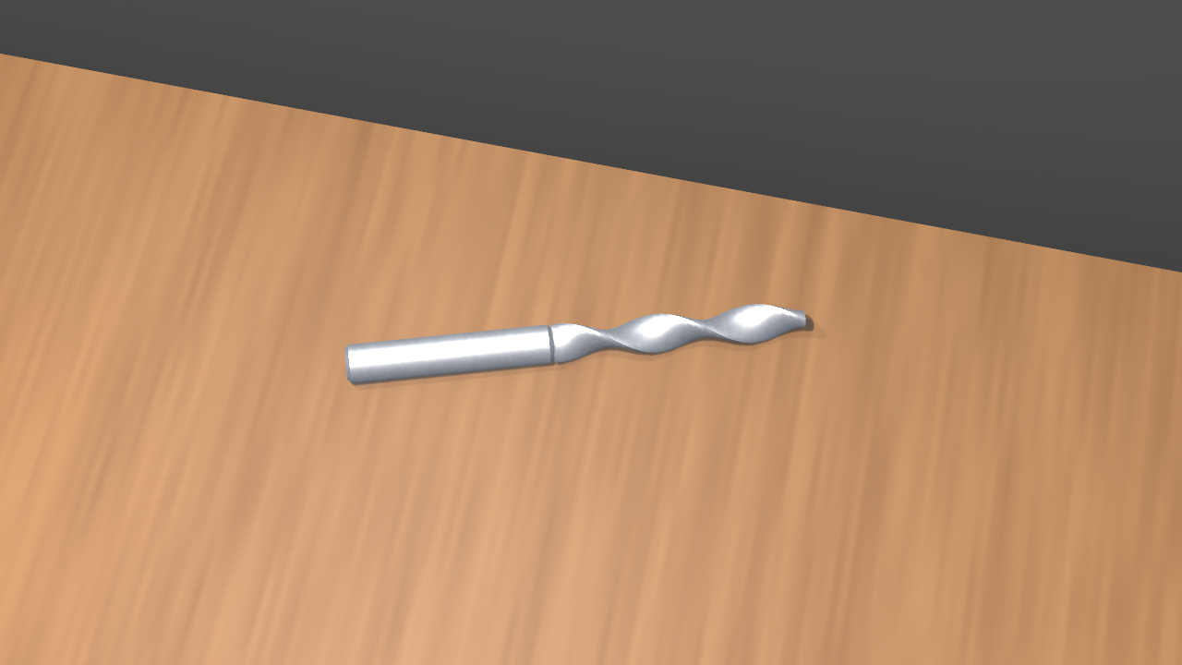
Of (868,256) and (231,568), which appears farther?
(868,256)

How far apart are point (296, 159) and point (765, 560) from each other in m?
0.119

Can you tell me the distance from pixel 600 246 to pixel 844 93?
53 millimetres

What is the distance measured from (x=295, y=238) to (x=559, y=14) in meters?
0.063

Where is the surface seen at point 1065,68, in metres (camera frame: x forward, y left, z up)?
(0.514, -0.078, 0.043)

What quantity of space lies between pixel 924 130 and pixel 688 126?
0.043 meters

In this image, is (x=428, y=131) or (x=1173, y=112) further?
(x=428, y=131)

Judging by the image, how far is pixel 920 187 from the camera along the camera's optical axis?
54.7cm

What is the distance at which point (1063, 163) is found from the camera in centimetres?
53.2

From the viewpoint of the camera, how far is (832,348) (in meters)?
0.538

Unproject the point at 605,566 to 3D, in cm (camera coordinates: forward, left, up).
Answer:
(51.2, -0.2, -3.8)

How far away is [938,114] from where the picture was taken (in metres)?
0.530

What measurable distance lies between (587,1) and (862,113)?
51mm

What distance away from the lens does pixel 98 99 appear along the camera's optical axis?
57.6cm

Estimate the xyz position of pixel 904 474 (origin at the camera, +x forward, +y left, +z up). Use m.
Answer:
(0.522, -0.052, -0.024)

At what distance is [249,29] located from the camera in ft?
1.834

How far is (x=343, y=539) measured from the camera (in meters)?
0.517

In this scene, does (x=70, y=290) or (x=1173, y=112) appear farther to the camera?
(x=70, y=290)

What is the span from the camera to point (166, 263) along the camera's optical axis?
0.552 m

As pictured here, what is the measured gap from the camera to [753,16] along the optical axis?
523 millimetres

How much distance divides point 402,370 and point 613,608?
0.189ft
